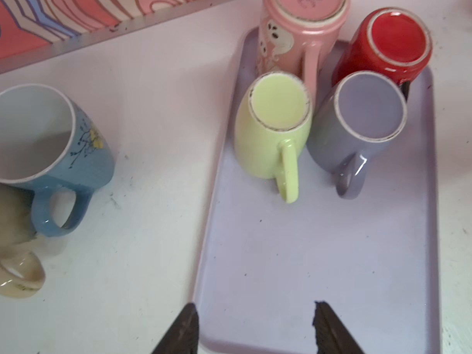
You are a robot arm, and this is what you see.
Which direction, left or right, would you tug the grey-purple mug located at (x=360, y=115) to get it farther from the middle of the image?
right
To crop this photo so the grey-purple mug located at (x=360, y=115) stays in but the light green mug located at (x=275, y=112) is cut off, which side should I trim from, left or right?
left
